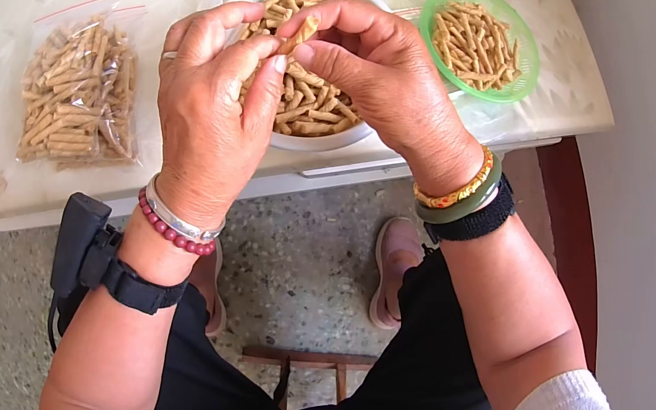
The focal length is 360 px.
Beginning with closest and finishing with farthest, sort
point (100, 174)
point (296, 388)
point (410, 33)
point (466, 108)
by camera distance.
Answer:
1. point (410, 33)
2. point (100, 174)
3. point (466, 108)
4. point (296, 388)

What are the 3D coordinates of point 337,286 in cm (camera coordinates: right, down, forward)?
(2.2, 18.3, 80.1)

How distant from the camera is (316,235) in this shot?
80.2 cm

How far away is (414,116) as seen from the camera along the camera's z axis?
199 mm

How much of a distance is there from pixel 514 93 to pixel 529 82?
0.03 metres

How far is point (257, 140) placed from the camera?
20.7 centimetres

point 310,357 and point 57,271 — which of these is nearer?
point 57,271

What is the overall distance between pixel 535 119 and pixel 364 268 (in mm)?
509

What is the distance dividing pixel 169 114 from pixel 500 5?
1.409ft

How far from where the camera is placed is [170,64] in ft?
0.61

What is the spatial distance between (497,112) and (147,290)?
16.69 inches

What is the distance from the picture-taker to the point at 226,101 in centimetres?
17.9

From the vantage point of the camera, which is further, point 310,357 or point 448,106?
point 310,357

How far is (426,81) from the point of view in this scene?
0.640 ft

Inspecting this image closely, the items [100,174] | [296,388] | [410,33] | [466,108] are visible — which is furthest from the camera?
[296,388]

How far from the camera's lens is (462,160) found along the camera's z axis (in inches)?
8.41

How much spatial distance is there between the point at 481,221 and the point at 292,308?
2.054 feet

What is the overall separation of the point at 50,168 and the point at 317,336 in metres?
0.65

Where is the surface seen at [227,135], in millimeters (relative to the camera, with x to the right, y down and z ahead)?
(-54, -37, 187)

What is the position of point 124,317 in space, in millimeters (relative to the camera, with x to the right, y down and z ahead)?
(-139, 80, 211)

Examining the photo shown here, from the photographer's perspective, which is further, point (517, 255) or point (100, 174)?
point (100, 174)

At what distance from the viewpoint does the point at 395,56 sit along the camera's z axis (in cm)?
19.5

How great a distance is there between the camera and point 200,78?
17.4 cm
